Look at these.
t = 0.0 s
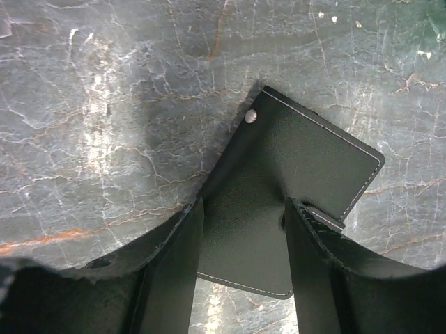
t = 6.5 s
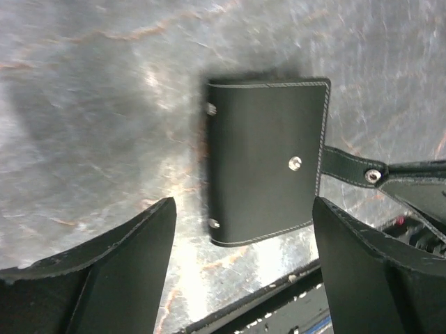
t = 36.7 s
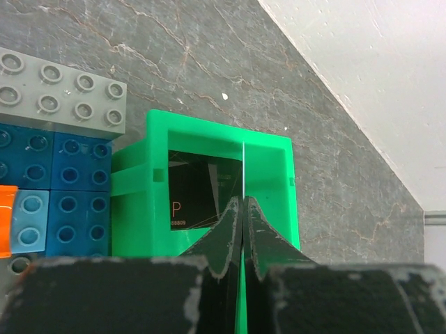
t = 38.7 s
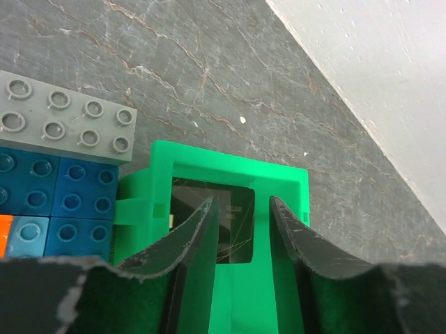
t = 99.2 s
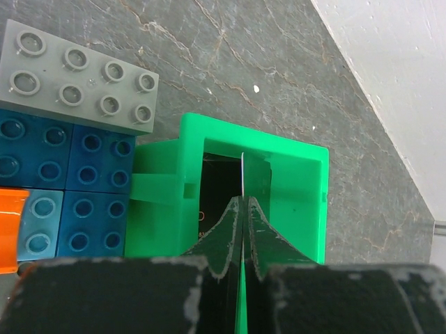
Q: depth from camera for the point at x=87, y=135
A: Its depth is about 15.2 cm.
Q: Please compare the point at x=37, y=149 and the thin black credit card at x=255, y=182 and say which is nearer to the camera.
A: Should be the point at x=37, y=149.
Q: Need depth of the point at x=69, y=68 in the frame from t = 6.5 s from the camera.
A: The point at x=69, y=68 in the frame from t = 6.5 s sits about 13.9 cm away.
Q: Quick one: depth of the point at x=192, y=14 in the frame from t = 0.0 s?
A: It's about 12.9 cm away.
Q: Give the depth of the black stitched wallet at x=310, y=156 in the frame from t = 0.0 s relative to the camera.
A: Looks like 15.1 cm.
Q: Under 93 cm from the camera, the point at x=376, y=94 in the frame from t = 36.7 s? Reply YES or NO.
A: YES
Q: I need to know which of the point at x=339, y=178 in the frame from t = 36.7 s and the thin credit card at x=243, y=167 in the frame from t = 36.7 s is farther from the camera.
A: I'd go with the point at x=339, y=178 in the frame from t = 36.7 s.
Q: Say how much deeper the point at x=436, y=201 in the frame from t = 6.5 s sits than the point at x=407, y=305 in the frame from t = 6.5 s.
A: Something like 11.1 cm.
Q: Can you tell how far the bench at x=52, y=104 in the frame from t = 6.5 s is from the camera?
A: The bench at x=52, y=104 in the frame from t = 6.5 s sits about 14.1 cm away.
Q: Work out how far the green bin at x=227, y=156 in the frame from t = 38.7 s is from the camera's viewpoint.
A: Its depth is about 17.6 cm.
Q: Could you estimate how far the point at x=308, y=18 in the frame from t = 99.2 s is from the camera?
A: It's about 33.4 cm away.
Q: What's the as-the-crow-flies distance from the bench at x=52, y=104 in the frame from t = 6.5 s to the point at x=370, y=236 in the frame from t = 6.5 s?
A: Best guess: 14.2 cm.
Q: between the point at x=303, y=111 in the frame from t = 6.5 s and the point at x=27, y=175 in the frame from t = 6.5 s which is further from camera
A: It's the point at x=303, y=111 in the frame from t = 6.5 s.
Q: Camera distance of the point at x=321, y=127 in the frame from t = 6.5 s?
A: Estimated at 18.9 cm.
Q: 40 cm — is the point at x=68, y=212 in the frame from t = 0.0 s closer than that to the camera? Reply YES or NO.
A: YES
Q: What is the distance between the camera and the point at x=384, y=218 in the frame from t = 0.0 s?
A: 19.2 cm from the camera.
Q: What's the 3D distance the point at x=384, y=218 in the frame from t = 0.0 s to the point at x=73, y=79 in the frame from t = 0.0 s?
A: Looks like 19.4 cm.
